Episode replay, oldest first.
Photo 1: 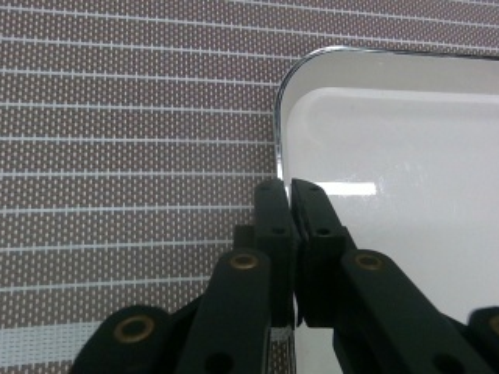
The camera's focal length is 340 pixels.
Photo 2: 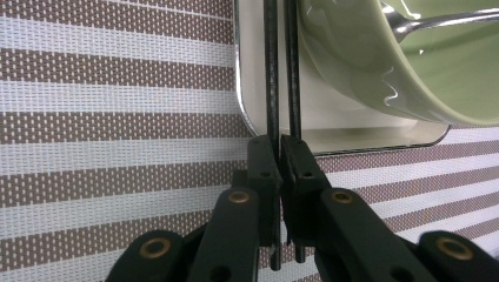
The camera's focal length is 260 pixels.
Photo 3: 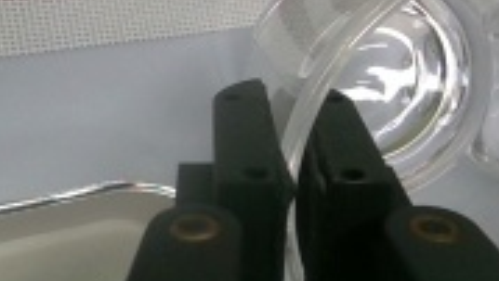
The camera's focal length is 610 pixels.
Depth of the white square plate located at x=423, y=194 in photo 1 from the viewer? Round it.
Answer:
14 centimetres
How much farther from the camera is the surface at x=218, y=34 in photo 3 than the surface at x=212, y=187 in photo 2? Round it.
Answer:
6 centimetres
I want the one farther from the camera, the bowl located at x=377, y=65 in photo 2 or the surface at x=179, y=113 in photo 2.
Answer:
The surface at x=179, y=113 in photo 2
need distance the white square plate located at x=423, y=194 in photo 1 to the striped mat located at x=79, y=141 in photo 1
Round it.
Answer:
14 centimetres
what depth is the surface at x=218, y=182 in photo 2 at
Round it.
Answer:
12 centimetres
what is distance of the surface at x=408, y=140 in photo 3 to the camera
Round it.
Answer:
19 centimetres
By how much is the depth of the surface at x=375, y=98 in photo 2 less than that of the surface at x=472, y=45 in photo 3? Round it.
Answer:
9 centimetres
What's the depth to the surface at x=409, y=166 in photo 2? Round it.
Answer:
18 centimetres
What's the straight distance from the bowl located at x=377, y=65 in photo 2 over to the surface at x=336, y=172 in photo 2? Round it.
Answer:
8 centimetres
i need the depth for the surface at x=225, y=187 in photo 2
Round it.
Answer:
12 centimetres
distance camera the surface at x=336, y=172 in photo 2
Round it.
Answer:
15 centimetres
